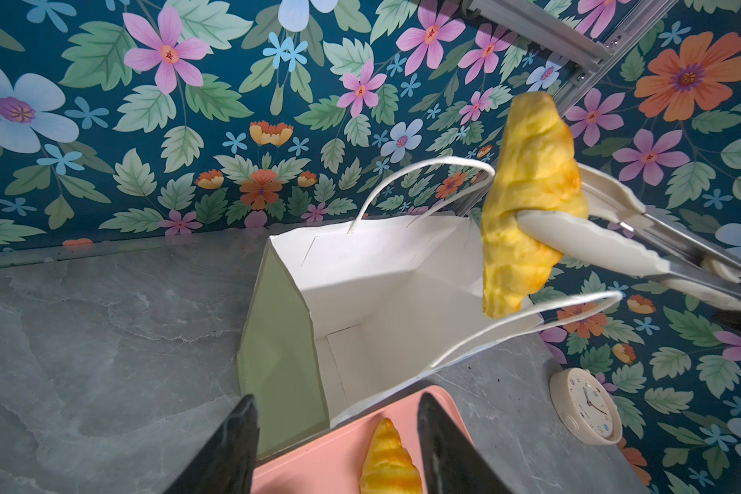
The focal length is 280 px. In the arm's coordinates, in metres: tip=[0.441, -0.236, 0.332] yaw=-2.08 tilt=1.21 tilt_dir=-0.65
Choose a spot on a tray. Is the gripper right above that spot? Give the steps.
Tray: pixel (319, 469)
Where the gripper would land: (238, 479)
Offset right in the picture ≈ 0.095 m
Offset up in the picture ≈ 0.010 m
Picture right, in the arm's axes = (cos(yaw), sin(yaw)) = (cos(-2.08), sin(-2.08)) = (-0.487, -0.873)
Picture up, in the arm's axes = (-sin(yaw), cos(yaw)) = (0.873, -0.487)
Move = offset right × picture right + offset up × picture up = 0.095 × (-0.487, -0.873) + 0.010 × (0.873, -0.487) = (-0.038, -0.088) m
Goal = tip + move = (0.441, -0.236) + (-0.038, -0.088) = (0.403, -0.324) m
Distance to move = √((-0.038)² + (-0.088)²) = 0.096 m
Lined up (within 0.02 m)? 0.096 ≥ 0.02, so no
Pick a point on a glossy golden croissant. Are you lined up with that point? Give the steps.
Glossy golden croissant: pixel (536, 181)
Where the gripper would land: (238, 479)
Offset right in the picture ≈ 0.102 m
Offset up in the picture ≈ 0.106 m
Picture right, in the arm's axes = (cos(yaw), sin(yaw)) = (cos(-2.08), sin(-2.08)) = (-0.487, -0.873)
Picture up, in the arm's axes = (-sin(yaw), cos(yaw)) = (0.873, -0.487)
Move = offset right × picture right + offset up × picture up = 0.102 × (-0.487, -0.873) + 0.106 × (0.873, -0.487) = (0.043, -0.141) m
Goal = tip + move = (0.441, -0.236) + (0.043, -0.141) = (0.484, -0.377) m
Distance to move = √(0.043² + (-0.141)²) = 0.147 m
Lined up (within 0.02 m)? 0.147 ≥ 0.02, so no
